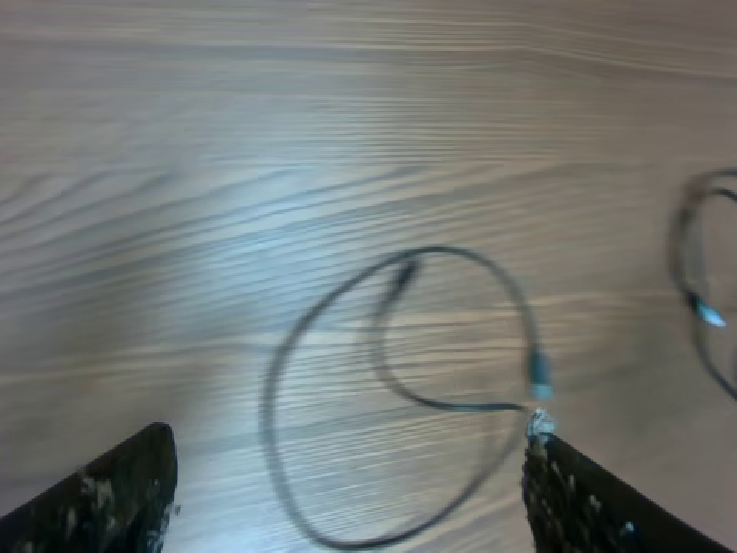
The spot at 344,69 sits 39 cm from the camera.
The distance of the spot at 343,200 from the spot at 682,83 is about 38 cm.
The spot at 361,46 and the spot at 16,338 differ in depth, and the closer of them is the spot at 16,338.
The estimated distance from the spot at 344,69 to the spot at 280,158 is 9 cm.
